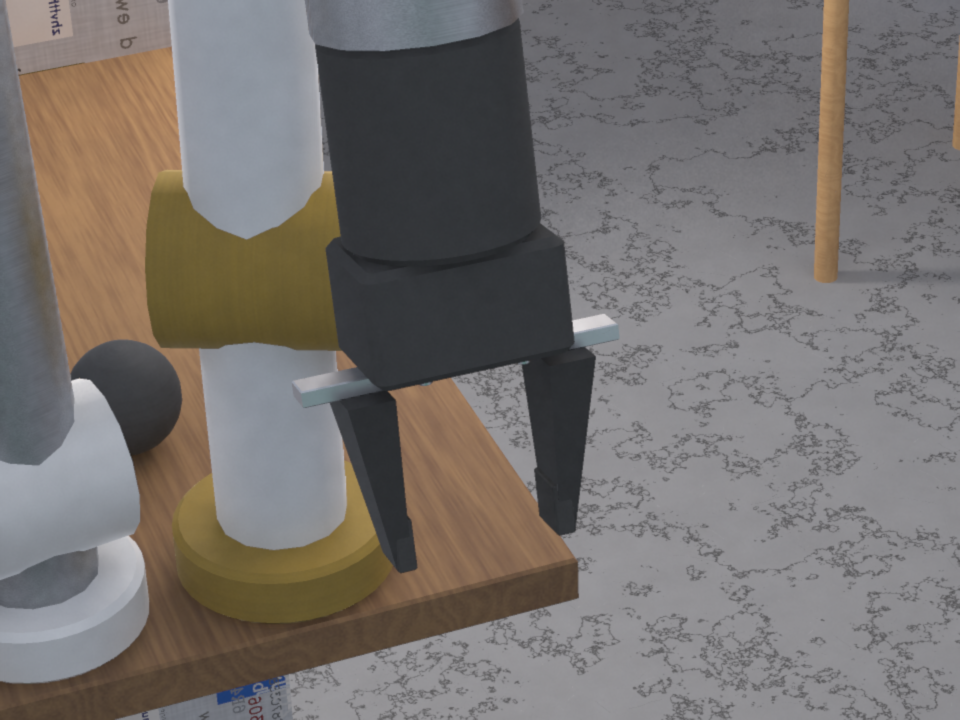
* **point column 519, row 634 to the ball at column 135, row 389 dist:** 1.11 meters
* **point column 253, row 398 distance to camera:** 1.45 meters
* **far object point column 519, row 634 vs the ball at column 135, row 389:** point column 519, row 634
* **less depth (point column 171, row 160 vs point column 84, row 514):** point column 84, row 514
* **point column 80, row 494 z-depth:** 1.44 meters
* **point column 240, row 87 distance to camera:** 1.36 meters
* **depth of point column 42, row 603:** 1.47 meters
